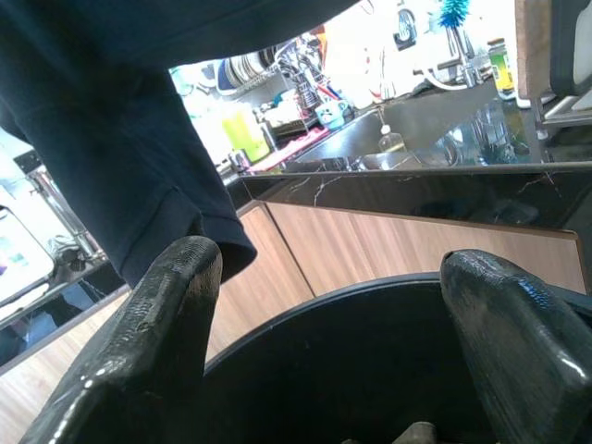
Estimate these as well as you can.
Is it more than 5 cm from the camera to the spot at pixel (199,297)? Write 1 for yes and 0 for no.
1
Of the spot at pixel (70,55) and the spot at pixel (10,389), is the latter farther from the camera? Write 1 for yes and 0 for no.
1
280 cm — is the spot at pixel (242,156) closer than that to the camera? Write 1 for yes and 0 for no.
1
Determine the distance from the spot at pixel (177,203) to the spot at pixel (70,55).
~11.3 cm
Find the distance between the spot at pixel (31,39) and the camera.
~22.3 cm
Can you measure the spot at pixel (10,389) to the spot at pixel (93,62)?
~137.1 cm
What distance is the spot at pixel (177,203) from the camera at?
~24.0 cm
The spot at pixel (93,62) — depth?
~24.0 cm
